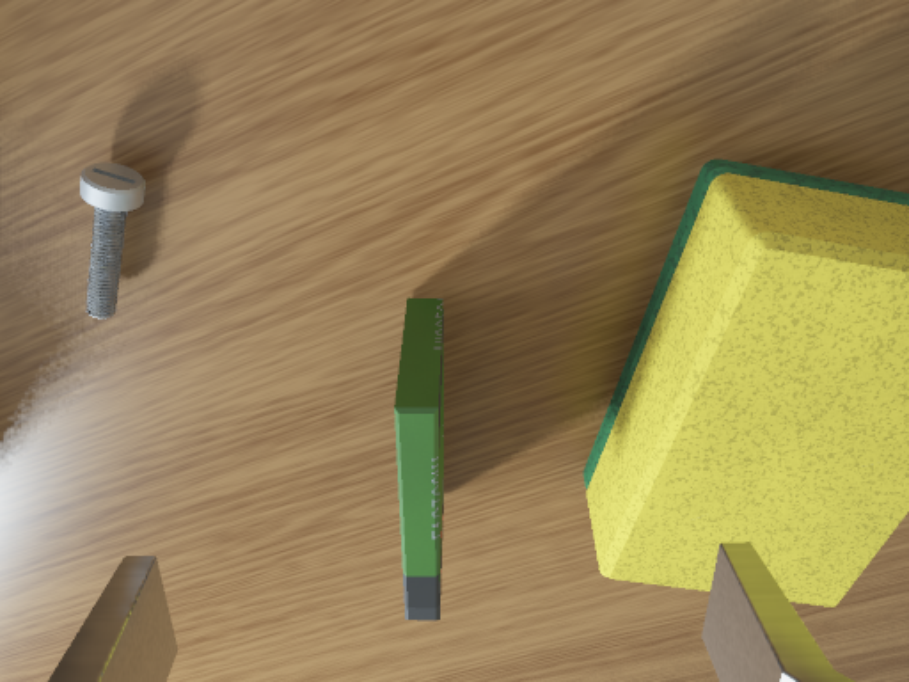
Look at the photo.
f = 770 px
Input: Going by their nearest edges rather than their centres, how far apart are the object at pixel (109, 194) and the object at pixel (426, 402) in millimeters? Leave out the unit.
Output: 56
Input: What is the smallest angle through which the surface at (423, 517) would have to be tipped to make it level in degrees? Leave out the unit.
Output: 0
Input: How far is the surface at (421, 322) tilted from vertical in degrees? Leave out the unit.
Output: 0
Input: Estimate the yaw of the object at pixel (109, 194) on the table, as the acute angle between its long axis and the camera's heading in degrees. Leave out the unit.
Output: 18
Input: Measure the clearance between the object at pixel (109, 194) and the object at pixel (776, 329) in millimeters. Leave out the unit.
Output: 105
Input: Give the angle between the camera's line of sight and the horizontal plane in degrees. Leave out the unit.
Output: 55
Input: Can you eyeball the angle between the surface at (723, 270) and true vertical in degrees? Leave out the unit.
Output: 1
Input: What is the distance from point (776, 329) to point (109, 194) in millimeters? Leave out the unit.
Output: 123
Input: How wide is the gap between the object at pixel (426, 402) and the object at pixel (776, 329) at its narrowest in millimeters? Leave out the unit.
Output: 36
